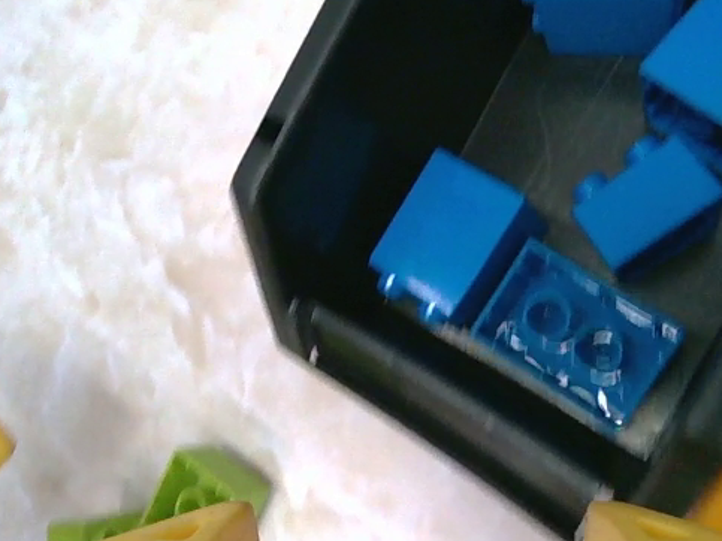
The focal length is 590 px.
Give me the longest visible dimension of the blue studded plastic brick at 598,347.
1.8 inches
What's the distance from my viewpoint to the black open-topped plastic bin?
6.5 inches
width of the blue studded plastic brick at 598,347?
1.2 inches
